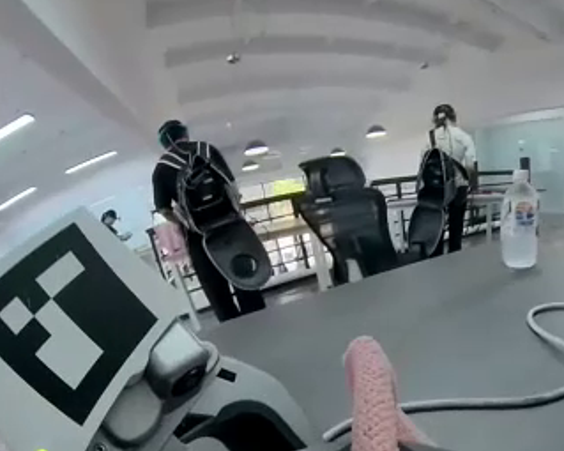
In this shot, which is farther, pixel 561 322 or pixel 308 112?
pixel 308 112

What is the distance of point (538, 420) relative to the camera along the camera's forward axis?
98mm

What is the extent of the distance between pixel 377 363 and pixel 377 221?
45.53 inches

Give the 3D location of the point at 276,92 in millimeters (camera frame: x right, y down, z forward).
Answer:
(-191, -2439, 5122)

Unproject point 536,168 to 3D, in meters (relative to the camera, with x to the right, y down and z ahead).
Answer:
(4.489, -1.451, 3.636)

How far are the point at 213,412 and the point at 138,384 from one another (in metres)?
0.04

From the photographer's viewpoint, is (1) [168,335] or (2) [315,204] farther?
(2) [315,204]

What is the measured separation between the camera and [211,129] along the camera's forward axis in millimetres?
5321

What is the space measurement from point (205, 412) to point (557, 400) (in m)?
0.27

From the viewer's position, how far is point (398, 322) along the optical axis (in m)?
0.32

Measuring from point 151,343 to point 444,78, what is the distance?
6029 millimetres

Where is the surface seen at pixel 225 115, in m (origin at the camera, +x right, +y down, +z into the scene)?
(-1.087, -2.020, 5.253)

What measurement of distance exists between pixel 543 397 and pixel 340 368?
206mm

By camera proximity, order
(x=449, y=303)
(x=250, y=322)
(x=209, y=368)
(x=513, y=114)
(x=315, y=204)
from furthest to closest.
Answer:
(x=513, y=114) → (x=315, y=204) → (x=250, y=322) → (x=449, y=303) → (x=209, y=368)

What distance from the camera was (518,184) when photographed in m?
0.39

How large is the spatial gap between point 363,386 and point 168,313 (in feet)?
0.29

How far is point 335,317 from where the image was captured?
38.6 centimetres

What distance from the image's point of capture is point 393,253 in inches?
49.19

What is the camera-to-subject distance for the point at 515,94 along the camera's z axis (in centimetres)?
374.0

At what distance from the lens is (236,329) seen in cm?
43.9

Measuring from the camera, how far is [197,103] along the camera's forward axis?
16.440 ft

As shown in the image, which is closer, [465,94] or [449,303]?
[449,303]

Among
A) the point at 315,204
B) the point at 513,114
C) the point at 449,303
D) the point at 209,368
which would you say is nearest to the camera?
the point at 209,368
